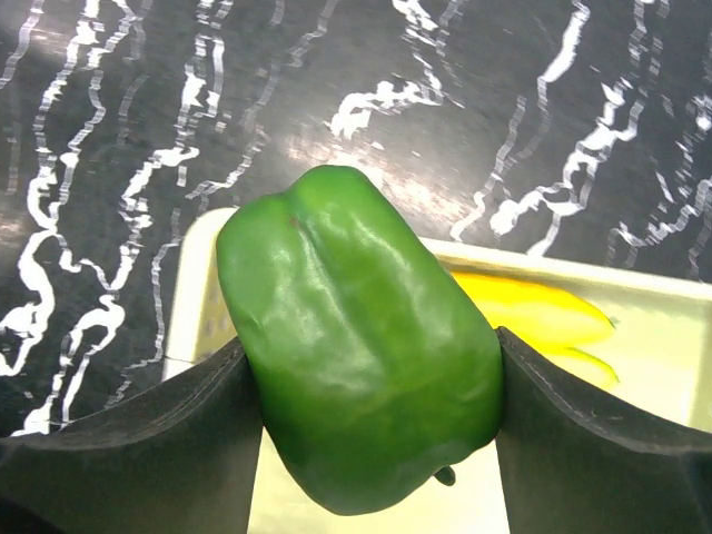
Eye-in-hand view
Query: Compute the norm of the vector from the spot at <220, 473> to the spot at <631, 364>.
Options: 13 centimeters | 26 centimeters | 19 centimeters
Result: 26 centimeters
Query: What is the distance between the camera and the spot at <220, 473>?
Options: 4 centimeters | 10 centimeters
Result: 10 centimeters
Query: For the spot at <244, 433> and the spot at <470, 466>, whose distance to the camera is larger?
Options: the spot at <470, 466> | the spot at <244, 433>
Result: the spot at <470, 466>
